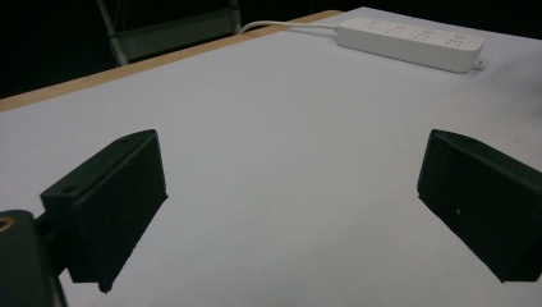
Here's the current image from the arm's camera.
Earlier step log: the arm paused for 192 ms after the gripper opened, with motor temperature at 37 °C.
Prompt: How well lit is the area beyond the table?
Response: Very dark

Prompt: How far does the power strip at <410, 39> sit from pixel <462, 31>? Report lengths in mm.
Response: 208

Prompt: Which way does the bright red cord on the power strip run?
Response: The cord is white, not red, and it runs off to the left.

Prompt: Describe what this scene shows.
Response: Two dark gripper fingers are held apart over a table with a pale covering. A white power strip with a cord lies near the far edge, and the wooden rim of the table is visible. The background behind the table is very dark.

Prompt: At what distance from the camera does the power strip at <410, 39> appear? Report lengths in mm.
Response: 396

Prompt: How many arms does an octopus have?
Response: Eight arms

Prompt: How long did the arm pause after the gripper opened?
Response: The arm paused for 192 ms.

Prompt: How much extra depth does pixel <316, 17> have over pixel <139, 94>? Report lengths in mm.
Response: 272

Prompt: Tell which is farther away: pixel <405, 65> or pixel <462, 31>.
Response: pixel <462, 31>

